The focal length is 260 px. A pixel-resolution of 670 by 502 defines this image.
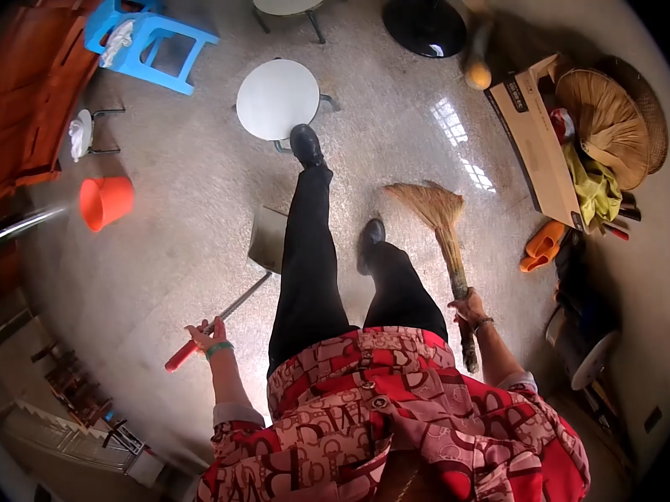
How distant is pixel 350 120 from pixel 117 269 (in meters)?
1.864

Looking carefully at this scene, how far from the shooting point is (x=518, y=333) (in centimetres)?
111.6

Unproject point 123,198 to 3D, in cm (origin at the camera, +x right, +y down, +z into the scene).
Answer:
(-115.3, -29.3, 104.3)

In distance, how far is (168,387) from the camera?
1721 mm

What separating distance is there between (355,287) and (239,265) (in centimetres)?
57.5

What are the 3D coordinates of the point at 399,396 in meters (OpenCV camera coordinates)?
(0.060, 0.130, 0.201)

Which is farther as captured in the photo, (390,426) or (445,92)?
(445,92)

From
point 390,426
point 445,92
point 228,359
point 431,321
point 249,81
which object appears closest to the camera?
point 390,426

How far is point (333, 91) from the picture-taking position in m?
0.888

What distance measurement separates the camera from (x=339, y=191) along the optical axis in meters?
1.029

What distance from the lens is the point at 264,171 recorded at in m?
1.043

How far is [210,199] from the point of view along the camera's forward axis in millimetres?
1122

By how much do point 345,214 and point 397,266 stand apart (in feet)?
1.569

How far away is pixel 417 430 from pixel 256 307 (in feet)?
4.049

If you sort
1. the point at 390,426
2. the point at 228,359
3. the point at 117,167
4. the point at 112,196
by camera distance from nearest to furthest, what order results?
the point at 390,426
the point at 228,359
the point at 112,196
the point at 117,167

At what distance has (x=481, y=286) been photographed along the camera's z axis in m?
1.082

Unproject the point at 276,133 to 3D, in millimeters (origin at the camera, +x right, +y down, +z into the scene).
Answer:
(-182, -374, 746)

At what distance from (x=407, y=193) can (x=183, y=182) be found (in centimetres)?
105.7

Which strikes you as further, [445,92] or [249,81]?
[445,92]

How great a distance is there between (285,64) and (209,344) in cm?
79.9

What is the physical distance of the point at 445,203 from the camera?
0.845m

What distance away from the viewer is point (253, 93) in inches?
26.60

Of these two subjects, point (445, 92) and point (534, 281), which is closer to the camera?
point (445, 92)
